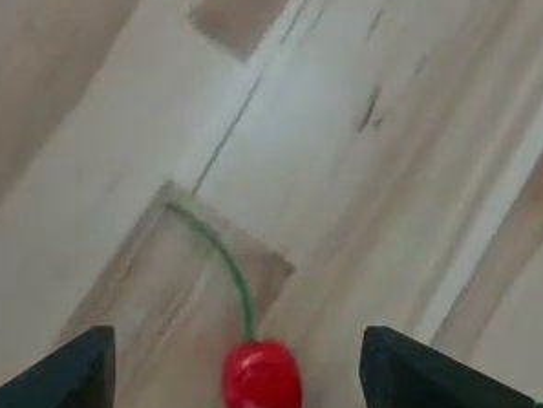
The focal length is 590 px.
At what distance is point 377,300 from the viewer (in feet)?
0.563

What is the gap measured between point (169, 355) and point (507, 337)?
0.326 ft

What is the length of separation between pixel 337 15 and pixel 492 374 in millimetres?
114

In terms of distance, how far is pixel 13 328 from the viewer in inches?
5.74

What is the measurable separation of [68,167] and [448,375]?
0.112 meters

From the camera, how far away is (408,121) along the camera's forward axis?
18.2 centimetres

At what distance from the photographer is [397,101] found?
7.17 inches

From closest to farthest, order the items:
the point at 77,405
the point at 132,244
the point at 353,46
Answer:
the point at 77,405
the point at 132,244
the point at 353,46

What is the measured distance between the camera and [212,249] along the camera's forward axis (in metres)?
0.162

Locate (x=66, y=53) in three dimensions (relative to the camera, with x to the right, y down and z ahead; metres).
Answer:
(-0.056, -0.041, 0.160)

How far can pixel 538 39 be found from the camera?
7.75 inches

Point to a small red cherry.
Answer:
(264, 388)

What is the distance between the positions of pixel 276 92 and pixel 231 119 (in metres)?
0.016

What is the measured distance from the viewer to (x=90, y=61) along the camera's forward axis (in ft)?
0.530

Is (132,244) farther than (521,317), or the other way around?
(521,317)

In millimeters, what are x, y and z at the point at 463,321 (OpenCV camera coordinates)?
(55, 34, 177)

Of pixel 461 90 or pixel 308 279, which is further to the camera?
pixel 461 90

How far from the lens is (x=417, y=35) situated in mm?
187
